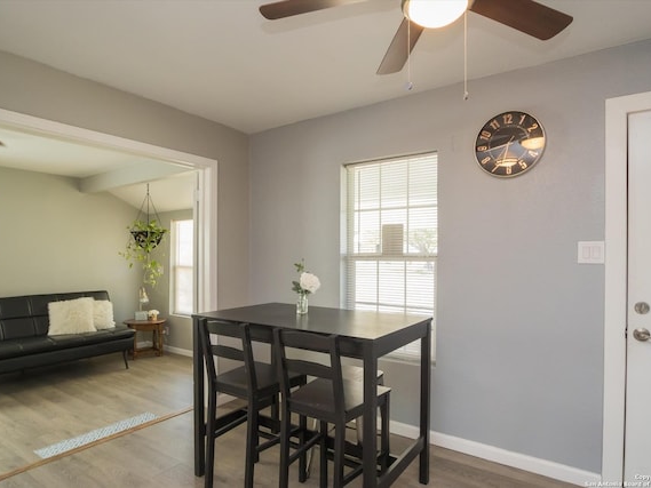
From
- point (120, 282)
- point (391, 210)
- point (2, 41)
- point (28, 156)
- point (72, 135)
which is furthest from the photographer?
point (120, 282)

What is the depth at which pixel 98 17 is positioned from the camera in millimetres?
1905

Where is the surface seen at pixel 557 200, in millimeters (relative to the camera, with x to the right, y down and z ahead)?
(1387, -260, 2362)

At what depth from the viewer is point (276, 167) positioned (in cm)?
363

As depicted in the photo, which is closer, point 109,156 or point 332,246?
point 332,246

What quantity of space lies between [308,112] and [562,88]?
1.81 metres

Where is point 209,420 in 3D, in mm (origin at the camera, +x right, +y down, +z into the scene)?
(-651, 991, 2179)

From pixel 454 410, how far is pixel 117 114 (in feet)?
10.2

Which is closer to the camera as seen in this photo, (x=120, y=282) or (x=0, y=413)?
(x=0, y=413)

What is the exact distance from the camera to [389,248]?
3.04 meters

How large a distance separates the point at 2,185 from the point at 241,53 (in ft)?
13.5

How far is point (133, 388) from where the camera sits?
13.2 ft

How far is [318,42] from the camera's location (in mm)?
2164

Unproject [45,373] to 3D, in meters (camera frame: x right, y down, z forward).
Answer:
(-3.28, 1.51, 4.49)

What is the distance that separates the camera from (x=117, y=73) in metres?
2.50

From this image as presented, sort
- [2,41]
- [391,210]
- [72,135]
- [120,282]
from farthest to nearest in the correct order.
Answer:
[120,282]
[391,210]
[72,135]
[2,41]

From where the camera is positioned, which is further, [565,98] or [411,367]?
[411,367]

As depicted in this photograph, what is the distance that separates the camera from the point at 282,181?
141 inches

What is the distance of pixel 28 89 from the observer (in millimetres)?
2285

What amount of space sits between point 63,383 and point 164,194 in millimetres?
2521

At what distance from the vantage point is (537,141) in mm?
2407

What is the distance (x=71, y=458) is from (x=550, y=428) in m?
3.04

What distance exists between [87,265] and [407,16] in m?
5.45
